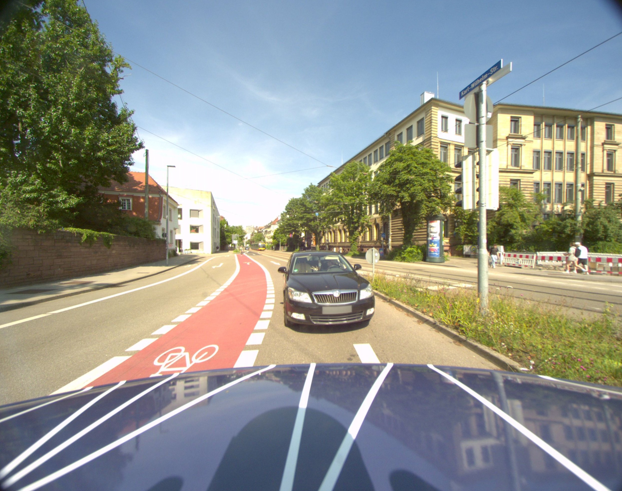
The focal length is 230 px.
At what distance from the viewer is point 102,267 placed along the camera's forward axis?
46.6 feet

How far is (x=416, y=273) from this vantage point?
45.1ft

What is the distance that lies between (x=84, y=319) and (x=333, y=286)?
20.9ft

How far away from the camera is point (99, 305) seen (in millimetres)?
7303

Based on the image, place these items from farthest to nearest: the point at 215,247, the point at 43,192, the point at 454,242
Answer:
the point at 215,247
the point at 454,242
the point at 43,192

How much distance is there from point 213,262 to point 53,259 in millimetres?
14733

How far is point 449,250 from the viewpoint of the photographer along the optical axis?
94.1 ft

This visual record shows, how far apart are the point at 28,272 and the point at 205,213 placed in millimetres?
42485

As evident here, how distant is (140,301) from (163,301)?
0.91 meters

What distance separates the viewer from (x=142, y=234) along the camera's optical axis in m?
20.8

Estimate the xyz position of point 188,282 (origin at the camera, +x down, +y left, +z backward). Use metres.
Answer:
(1.91, 6.35, -11.89)

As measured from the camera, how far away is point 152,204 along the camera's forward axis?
27.3m

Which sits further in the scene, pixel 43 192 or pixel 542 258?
pixel 542 258

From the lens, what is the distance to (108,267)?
14.8 metres

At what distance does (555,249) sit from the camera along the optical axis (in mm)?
19333

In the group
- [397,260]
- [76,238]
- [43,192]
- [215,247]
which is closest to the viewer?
[76,238]

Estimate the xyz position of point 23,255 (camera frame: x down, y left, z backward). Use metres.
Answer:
(0.42, 11.63, -9.36)

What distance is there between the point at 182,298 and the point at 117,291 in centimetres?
433

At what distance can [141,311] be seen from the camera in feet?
21.0

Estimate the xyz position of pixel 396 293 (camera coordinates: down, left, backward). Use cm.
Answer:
(132, -235, -619)

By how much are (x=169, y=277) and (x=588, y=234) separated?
29997 millimetres

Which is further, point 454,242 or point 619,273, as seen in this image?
point 454,242

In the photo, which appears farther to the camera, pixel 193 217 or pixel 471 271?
pixel 193 217
